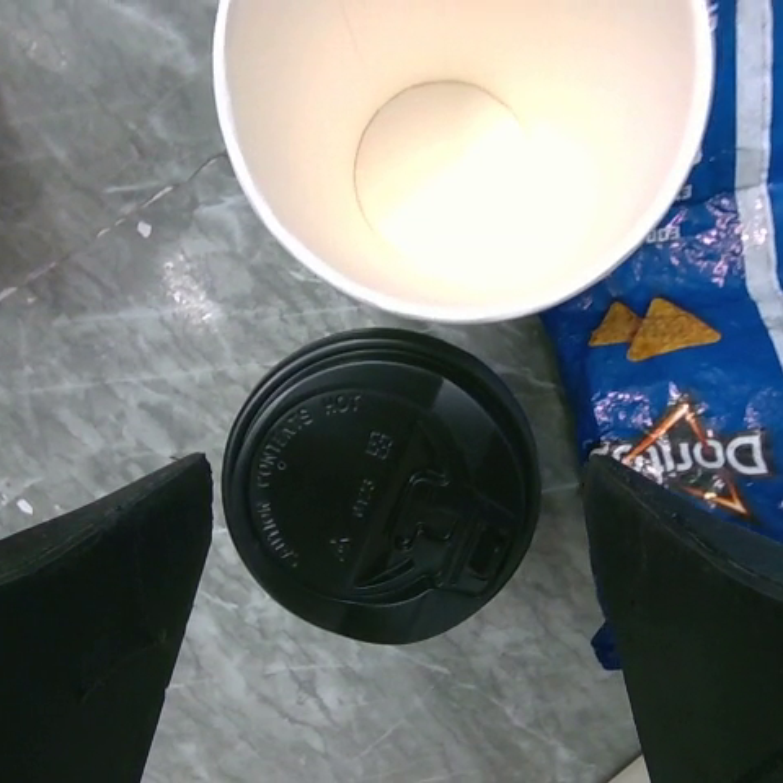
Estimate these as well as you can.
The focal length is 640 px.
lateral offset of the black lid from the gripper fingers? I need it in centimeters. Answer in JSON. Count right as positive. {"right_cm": -0.4}
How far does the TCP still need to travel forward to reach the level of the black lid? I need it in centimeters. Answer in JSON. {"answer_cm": 0.6}
